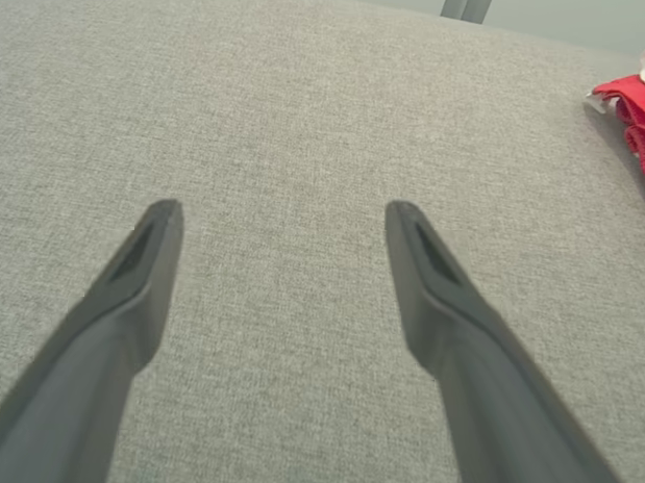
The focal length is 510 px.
depth of pixel (531, 208)
A: 53.1 cm
B: 25.6 cm
C: 110.4 cm
D: 12.3 cm
B

Which is nearer to the camera, would you say: pixel (588, 210) or pixel (506, 84)?
A: pixel (588, 210)
B: pixel (506, 84)
A

In this picture, how far from the camera is pixel (257, 115)?
A: 71.1 cm
B: 26.8 cm
C: 115.7 cm
D: 43.6 cm
B

For pixel (495, 89) and pixel (76, 129), which is farther from the camera?
A: pixel (76, 129)
B: pixel (495, 89)
B

What's the straight distance from pixel (237, 17) over to pixel (257, 115)?
A: 8.2 cm
B: 13.4 cm
B

